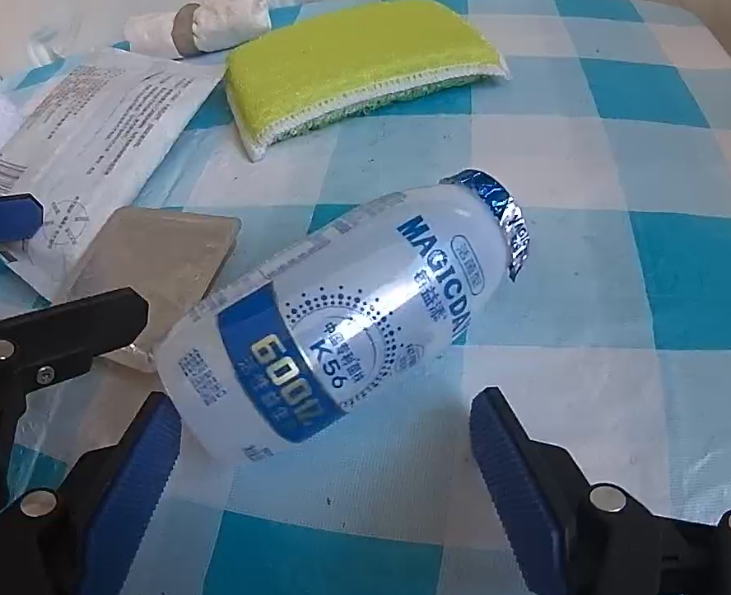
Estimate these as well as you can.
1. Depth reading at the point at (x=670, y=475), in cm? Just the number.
10.8
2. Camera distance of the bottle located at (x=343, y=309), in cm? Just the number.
10.5
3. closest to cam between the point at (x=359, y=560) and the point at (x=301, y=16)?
point at (x=359, y=560)
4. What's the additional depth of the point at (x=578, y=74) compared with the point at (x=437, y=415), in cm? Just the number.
8.3
